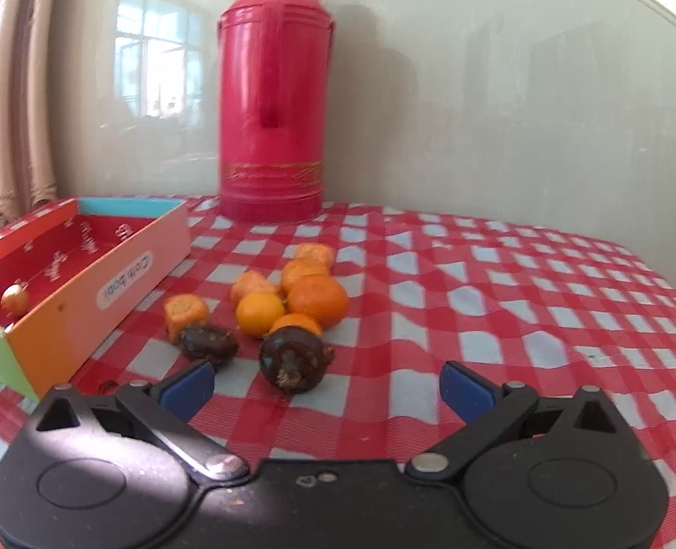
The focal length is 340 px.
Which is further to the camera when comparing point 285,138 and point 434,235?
point 434,235

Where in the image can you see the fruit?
(14, 298)

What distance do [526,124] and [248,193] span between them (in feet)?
1.463

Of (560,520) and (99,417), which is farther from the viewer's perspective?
(99,417)

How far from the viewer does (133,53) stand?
0.471m

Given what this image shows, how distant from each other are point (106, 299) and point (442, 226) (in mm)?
417

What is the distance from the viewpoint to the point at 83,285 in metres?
0.179

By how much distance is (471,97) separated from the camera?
1.536 feet

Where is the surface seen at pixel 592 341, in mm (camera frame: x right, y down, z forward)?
(221, 56, 241)

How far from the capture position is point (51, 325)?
149mm

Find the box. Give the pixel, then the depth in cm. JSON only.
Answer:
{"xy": [117, 291], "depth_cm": 21.7}

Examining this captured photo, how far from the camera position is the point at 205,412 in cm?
16.8

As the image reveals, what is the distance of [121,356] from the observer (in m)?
0.198

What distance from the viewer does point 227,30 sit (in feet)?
1.109

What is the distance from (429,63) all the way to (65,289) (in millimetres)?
537

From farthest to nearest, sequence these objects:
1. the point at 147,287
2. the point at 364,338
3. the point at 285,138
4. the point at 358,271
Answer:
1. the point at 285,138
2. the point at 358,271
3. the point at 147,287
4. the point at 364,338

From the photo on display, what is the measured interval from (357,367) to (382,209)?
338mm

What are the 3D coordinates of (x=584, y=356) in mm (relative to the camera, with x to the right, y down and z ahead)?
(191, 62, 215)

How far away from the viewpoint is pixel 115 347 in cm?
20.4
